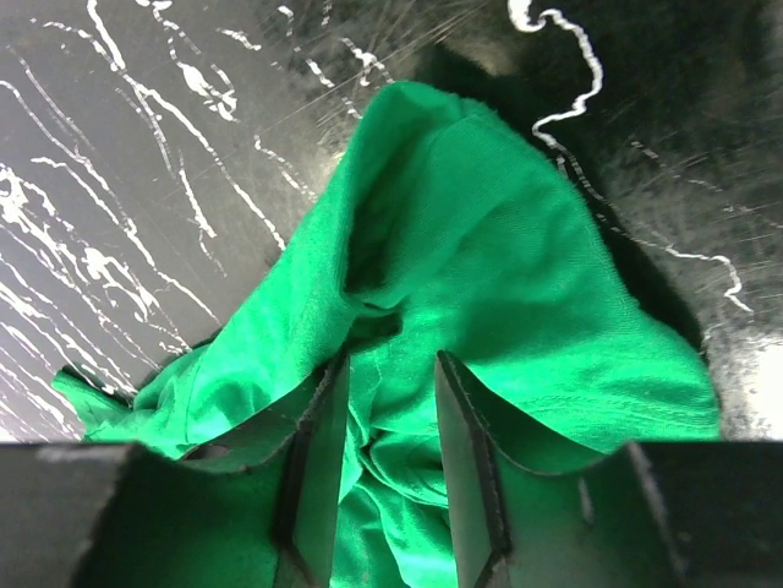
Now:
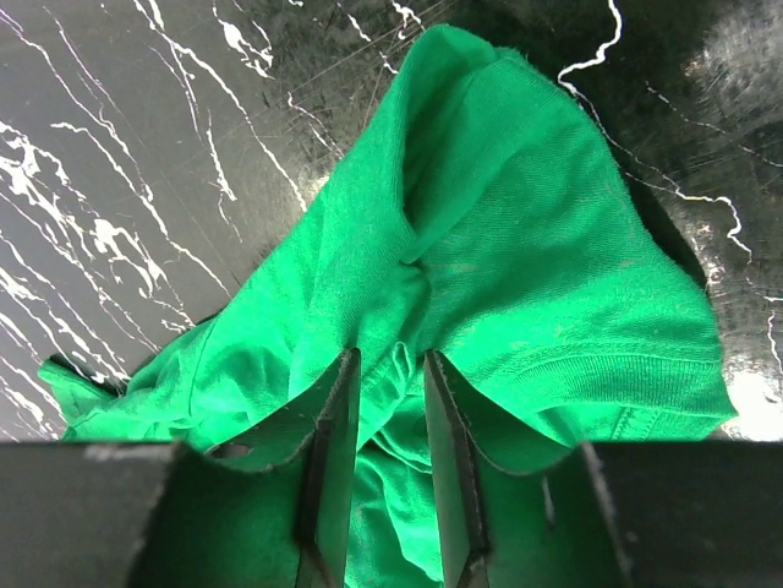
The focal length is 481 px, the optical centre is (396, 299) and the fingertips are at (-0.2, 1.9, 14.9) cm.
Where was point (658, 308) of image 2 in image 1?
[649, 369]
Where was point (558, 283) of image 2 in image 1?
[540, 342]
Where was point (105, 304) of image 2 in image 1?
[105, 325]
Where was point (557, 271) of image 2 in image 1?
[538, 330]
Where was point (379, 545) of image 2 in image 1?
[379, 565]
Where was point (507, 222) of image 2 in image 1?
[487, 273]
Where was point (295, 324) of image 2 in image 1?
[276, 364]
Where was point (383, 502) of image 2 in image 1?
[380, 526]
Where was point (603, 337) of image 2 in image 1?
[592, 392]
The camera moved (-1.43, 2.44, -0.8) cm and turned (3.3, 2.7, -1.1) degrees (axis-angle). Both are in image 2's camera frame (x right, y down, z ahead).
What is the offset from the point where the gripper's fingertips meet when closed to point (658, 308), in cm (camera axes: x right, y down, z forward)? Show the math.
Match in image 1: (649, 369)
Lens distortion: small
Corrected for the turn = (649, 369) rotated by (-3.3, -2.7, 1.1) degrees = (622, 400)
Disparity in y = 400 − 308 = 92 px
Pixels from centre = 400 − 299 = 101 px
Depth = (focal length × move down − pixels from centre × move ahead) ÷ disparity = (481 × 2.44 − 101 × (-0.8)) ÷ 92 = (1173.64 − (-80.8)) ÷ 92 = 1254.44 ÷ 92 = 13.6 cm
Right of the camera = (x − centre x) × depth ÷ focal length = (658 − 396) × 13.6 ÷ 481 = 7.4 cm
Down from the camera = (y − centre y) × depth ÷ focal length = (308 − 299) × 13.6 ÷ 481 = 0.3 cm
Offset = (right, down, depth) − fingertips = (7.4, 0.3, 13.6) − (-0.2, 1.9, 14.9) = (7.6, -1.6, -1.3) cm
Would the fingertips close on that exact spot? no
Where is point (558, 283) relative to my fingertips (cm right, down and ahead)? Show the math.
Match in image 1: (540, 342)
Lens distortion: small
Corrected for the turn = (540, 342) rotated by (-3.3, -2.7, 1.1) degrees = (515, 372)
Disparity in y = 372 − 283 = 89 px
Pixels from centre = 372 − 299 = 73 px
Depth = (focal length × move down − pixels from centre × move ahead) ÷ disparity = (481 × 2.44 − 73 × (-0.8)) ÷ 89 = (1173.64 − (-58.4)) ÷ 89 = 1232.04 ÷ 89 = 13.8 cm
Right of the camera = (x − centre x) × depth ÷ focal length = (558 − 396) × 13.8 ÷ 481 = 4.6 cm
Down from the camera = (y − centre y) × depth ÷ focal length = (283 − 299) × 13.8 ÷ 481 = -0.5 cm
Offset = (right, down, depth) − fingertips = (4.6, -0.5, 13.8) − (-0.2, 1.9, 14.9) = (4.8, -2.4, -1.1) cm
Would the fingertips close on that exact spot? no
